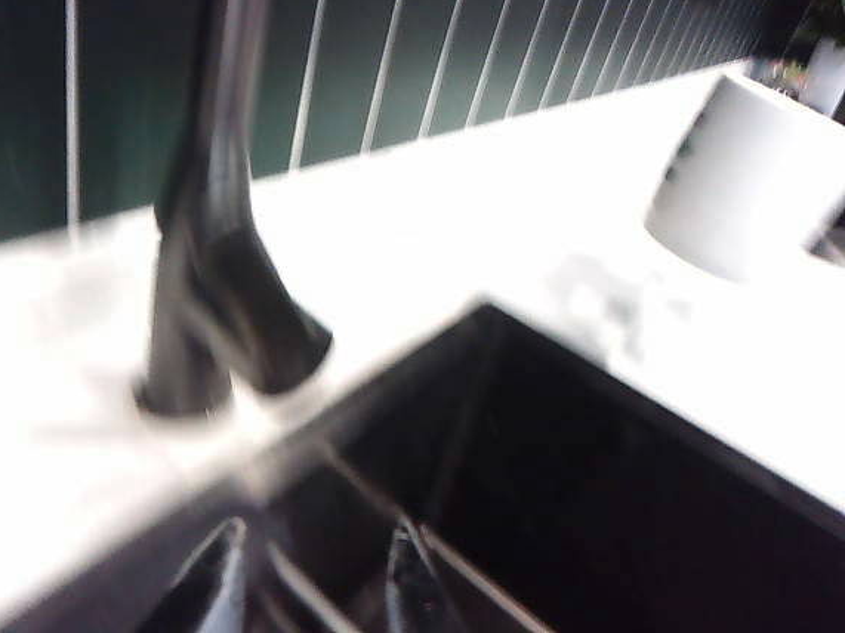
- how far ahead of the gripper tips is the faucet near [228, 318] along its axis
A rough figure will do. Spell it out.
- sixteen centimetres
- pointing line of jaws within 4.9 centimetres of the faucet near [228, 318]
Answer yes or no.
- no
